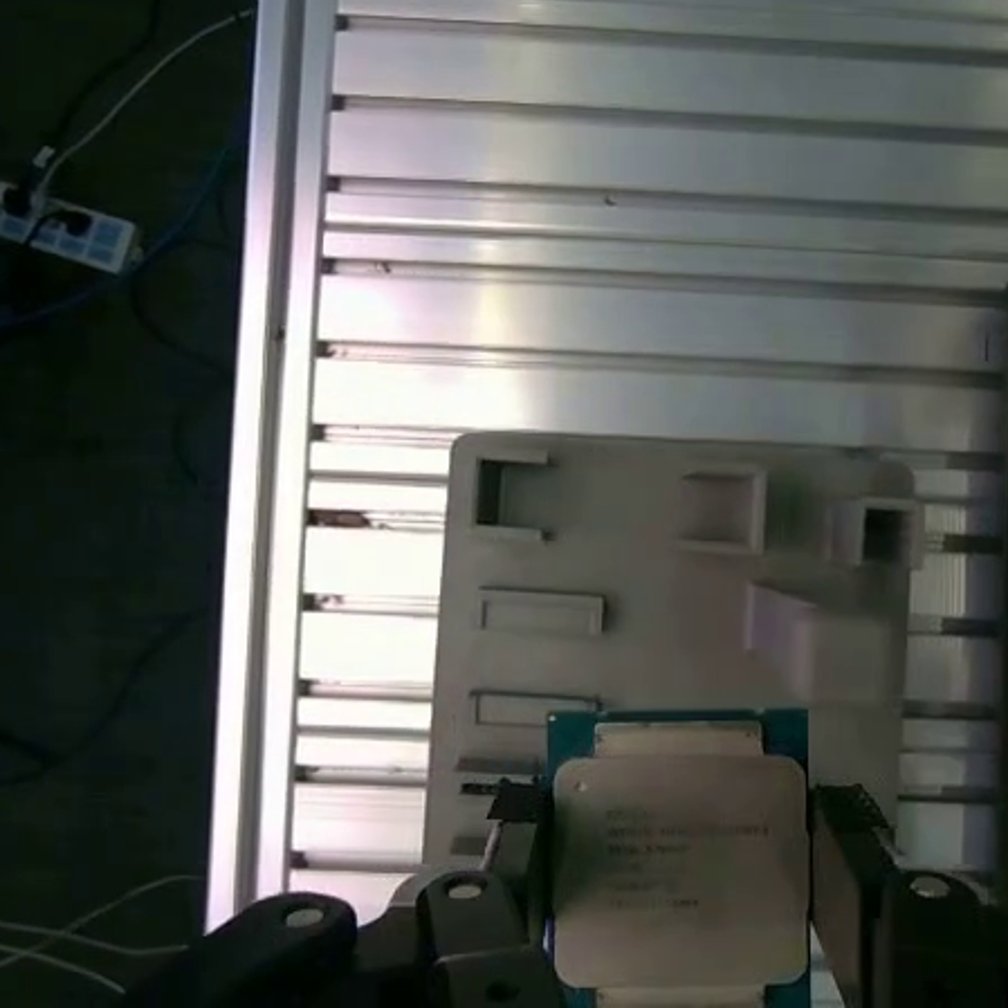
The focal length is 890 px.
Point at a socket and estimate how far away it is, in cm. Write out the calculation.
Position in the image: (106, 245)
Edge pixels: (43, 252), (60, 201)
Apparent span = sqrt((60 - 43)^2 + (252 - 201)^2) = 54 px
Physical span ≈ 7.4 cm
Distance from the camera = focal length * physical span / apparent span = 890 * 7.4 / 54 = 122.0 cm
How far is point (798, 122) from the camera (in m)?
0.429
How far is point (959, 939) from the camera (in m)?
0.099
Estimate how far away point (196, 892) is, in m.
1.210
